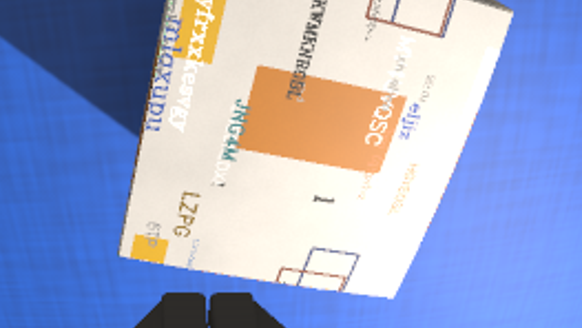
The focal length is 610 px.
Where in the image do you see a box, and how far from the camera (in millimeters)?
(304, 105), 184 millimeters

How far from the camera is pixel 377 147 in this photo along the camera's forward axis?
19.4 cm

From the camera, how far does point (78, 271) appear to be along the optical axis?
31.4 centimetres

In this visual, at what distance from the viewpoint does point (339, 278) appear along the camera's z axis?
0.219 meters

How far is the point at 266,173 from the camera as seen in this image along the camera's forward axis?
0.634 feet
